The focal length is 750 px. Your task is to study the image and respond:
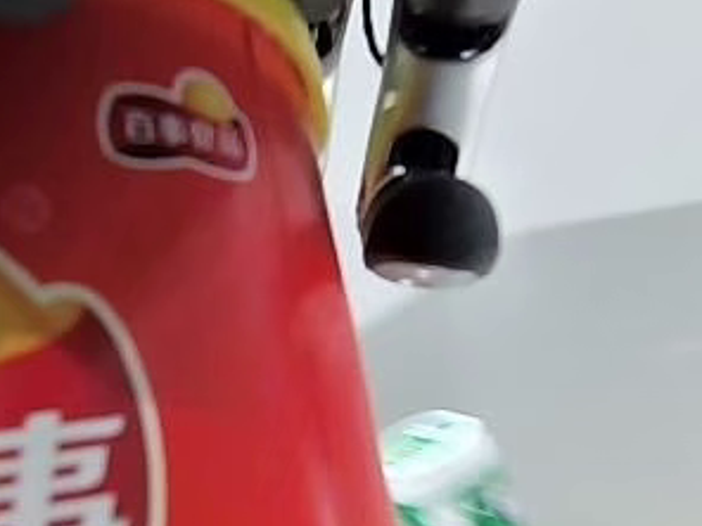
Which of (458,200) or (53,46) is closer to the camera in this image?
(53,46)

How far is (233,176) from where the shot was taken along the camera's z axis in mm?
68

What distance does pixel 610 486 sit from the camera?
422 millimetres

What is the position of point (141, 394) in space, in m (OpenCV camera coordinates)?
(-0.017, 0.010, 0.057)

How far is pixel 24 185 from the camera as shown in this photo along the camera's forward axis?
0.058 metres

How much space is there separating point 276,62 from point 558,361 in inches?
20.69

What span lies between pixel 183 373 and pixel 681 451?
16.69 inches

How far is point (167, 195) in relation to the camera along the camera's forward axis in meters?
0.063

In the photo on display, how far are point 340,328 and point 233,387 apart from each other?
1.6cm

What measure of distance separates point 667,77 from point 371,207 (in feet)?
2.242

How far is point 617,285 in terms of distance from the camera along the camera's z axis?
64.4 centimetres

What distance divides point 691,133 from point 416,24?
68.1 centimetres

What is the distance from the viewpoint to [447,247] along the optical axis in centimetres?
12.5

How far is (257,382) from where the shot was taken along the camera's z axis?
6.3 centimetres

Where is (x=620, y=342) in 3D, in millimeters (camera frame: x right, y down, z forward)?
(184, 58, 564)

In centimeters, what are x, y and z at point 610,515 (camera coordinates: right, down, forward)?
(13.1, 13.0, 40.2)

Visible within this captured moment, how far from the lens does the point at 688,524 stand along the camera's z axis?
1.225 feet

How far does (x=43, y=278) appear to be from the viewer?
5.7cm

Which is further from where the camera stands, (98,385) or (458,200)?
(458,200)
